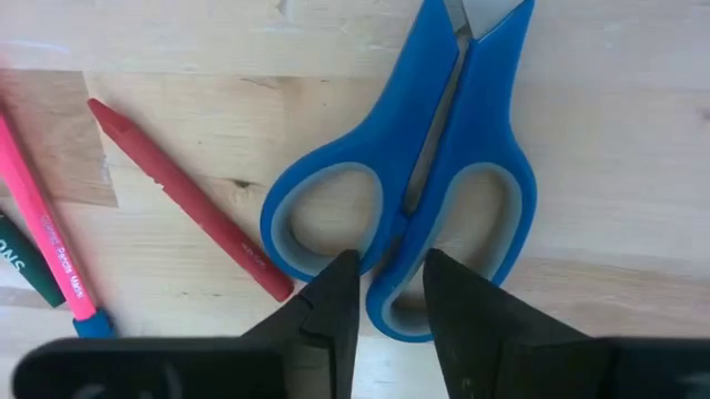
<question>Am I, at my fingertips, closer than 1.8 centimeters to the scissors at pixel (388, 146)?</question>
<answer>no</answer>
